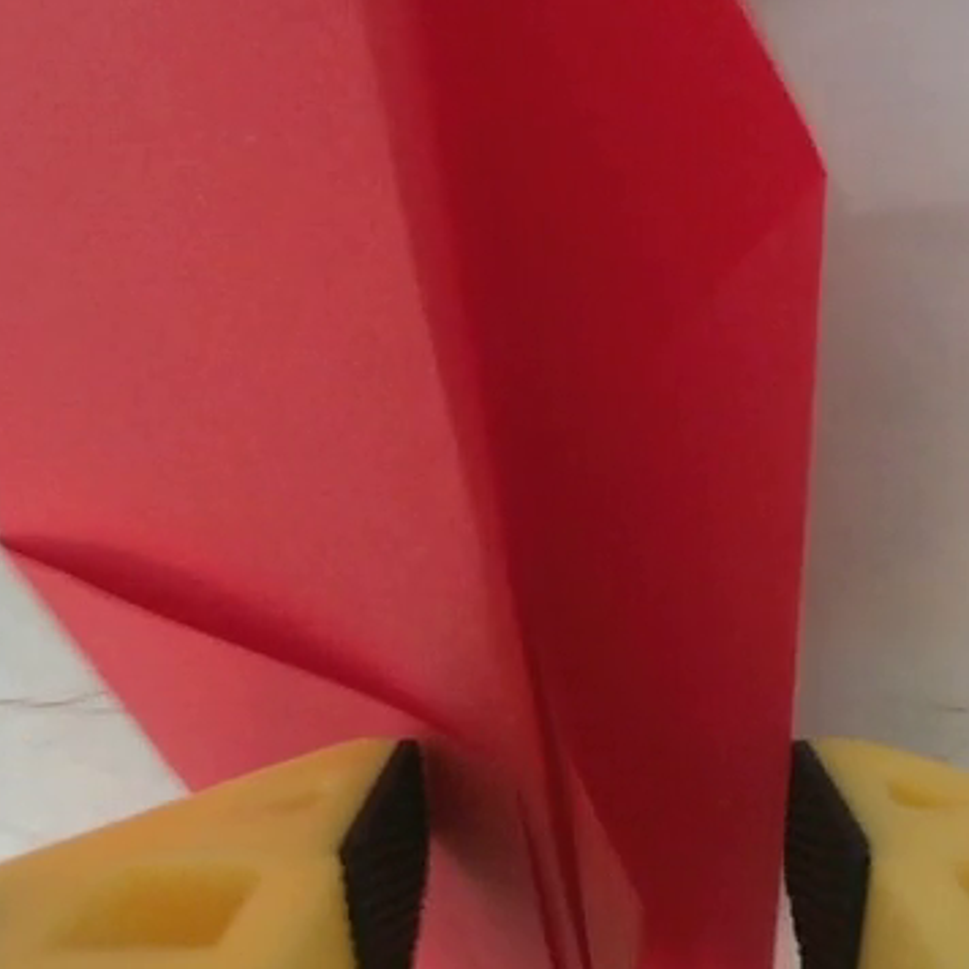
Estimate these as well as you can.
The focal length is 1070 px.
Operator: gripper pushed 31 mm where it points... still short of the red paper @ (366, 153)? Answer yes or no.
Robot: yes
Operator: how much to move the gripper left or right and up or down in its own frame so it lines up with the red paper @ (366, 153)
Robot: Shift 1.0 in left and 1.8 in up.
